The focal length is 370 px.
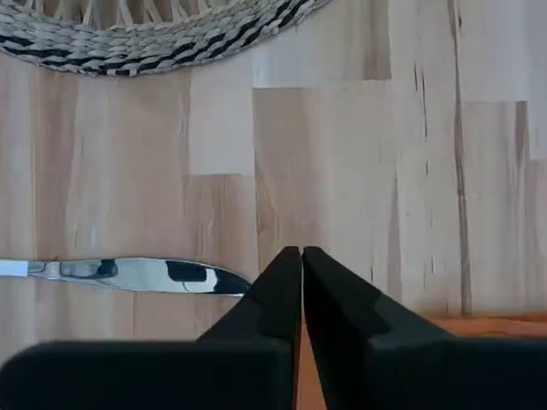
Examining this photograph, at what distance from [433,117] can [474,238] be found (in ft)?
0.264

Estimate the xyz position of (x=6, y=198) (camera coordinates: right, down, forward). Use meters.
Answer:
(-0.160, -0.004, 0.217)

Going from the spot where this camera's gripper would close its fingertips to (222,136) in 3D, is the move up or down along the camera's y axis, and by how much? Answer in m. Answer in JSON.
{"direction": "up", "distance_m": 0.061}

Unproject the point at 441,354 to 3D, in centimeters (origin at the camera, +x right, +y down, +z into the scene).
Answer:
(1.8, 1.6, 4.0)

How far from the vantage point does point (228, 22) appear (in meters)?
0.226

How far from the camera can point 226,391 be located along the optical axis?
0.035 metres

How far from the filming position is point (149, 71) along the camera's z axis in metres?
0.222

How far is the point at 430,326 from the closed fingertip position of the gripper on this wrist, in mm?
50

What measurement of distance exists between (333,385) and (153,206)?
0.565 feet

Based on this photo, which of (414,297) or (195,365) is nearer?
(195,365)

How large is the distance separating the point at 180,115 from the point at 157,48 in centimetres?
4.2

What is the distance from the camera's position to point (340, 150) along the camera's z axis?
0.232 m

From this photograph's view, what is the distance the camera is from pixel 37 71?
0.720 feet

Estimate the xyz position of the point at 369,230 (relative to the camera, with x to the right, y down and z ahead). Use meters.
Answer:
(0.059, 0.016, 0.232)

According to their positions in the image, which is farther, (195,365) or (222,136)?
(222,136)

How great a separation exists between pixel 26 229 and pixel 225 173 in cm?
12.3

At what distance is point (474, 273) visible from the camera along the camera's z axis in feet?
0.774

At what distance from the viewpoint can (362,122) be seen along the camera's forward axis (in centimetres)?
23.3

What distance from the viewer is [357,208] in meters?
0.232

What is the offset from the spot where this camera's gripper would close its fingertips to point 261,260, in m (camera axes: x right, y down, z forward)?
(-0.016, 0.015, 0.117)

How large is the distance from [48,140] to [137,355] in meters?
0.228

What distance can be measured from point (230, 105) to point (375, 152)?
0.309ft

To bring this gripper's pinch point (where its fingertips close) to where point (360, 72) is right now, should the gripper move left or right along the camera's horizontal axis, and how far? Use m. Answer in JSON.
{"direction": "right", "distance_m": 0.046}

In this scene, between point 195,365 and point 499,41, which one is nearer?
point 195,365

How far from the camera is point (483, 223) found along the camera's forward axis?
0.237 meters
